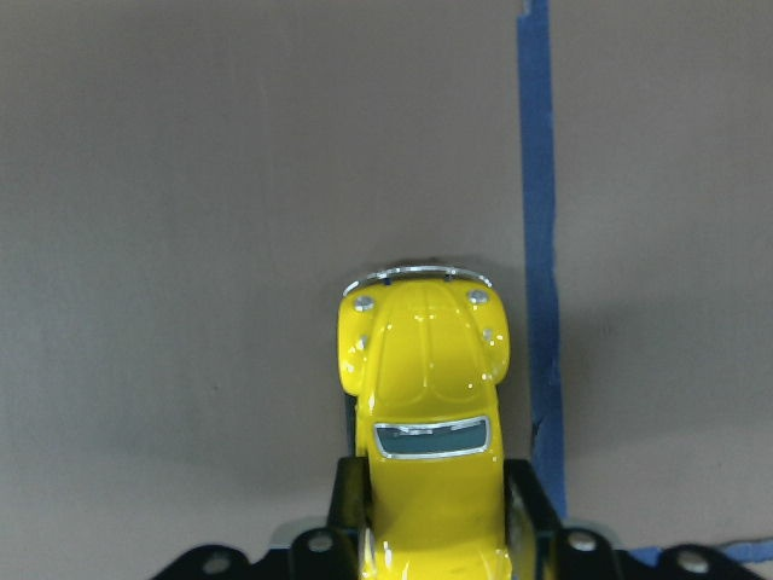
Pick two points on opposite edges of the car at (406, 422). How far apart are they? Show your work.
Actual size ≈ 3.7 cm
Edge pixels: (356, 422), (499, 422)
Apparent size = 499 - 356 = 143 px
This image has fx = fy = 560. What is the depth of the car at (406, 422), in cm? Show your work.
Distance = focal length * actual size / apparent size = 560 * 3.7 / 143 = 14.5 cm
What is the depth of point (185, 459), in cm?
17.1
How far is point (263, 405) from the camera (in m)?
0.171
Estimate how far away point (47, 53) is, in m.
0.155
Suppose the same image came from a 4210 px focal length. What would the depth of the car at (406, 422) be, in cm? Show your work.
Distance = focal length * actual size / apparent size = 4210 * 3.7 / 143 = 108.9 cm
